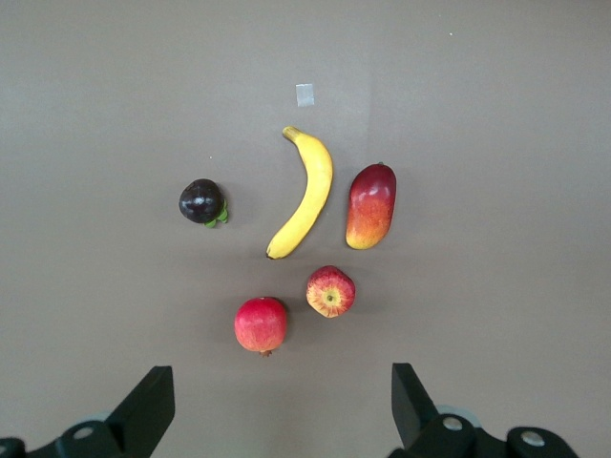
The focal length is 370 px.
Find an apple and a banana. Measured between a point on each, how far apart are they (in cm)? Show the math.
Apple: pixel (330, 292), depth: about 50.8 cm
Banana: pixel (308, 196), depth: about 51.5 cm
Offset in the image plane: about 13.6 cm
Depth offset = 51.5 - 50.8 = 0.7 cm
Total distance = sqrt(offset in the image plane^2 + depth offset^2) = sqrt(13.6^2 + 0.7^2) = 13.6 cm
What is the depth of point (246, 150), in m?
0.54
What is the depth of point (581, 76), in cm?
50.7
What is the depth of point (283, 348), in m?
0.59
